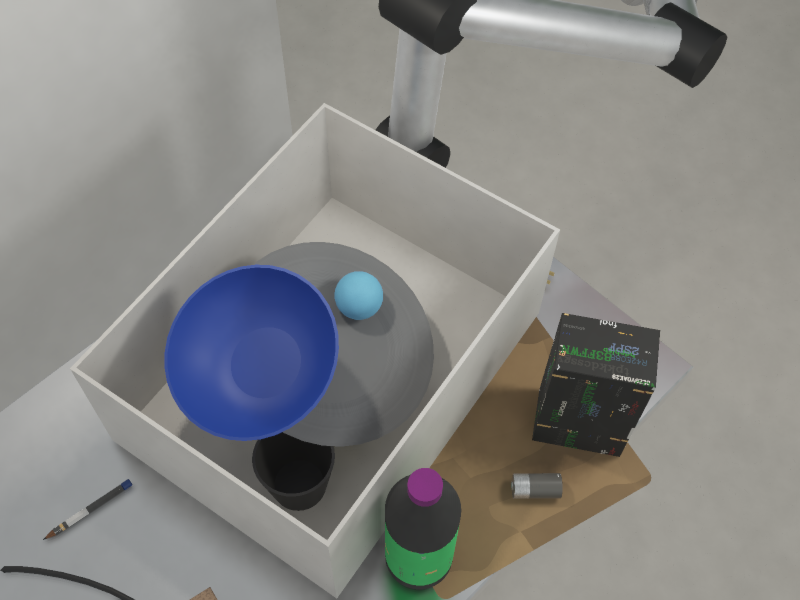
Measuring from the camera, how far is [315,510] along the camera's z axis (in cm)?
104.9

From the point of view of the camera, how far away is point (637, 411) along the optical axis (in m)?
0.987

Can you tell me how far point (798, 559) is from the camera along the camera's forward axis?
5.959 feet

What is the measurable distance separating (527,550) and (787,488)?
104.4 cm

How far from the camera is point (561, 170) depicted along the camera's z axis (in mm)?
2266

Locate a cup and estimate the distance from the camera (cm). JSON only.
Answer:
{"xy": [293, 470], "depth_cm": 106.7}

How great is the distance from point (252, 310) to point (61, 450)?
0.276 m

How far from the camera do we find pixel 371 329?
1082 millimetres

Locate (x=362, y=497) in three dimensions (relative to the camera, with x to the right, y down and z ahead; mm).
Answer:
(-33, 173, 883)

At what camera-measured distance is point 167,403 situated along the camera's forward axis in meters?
1.110

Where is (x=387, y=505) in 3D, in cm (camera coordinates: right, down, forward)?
(-1.1, 18.4, 90.4)

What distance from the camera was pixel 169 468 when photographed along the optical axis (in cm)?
101.8

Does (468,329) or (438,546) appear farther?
(468,329)

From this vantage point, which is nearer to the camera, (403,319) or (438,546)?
(438,546)

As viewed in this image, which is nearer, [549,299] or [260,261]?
[260,261]

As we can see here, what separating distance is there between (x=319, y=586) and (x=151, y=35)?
2.244 ft

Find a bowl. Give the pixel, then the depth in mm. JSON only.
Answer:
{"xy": [251, 352], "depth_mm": 998}

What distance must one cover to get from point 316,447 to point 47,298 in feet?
1.855

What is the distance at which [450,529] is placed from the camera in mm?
892
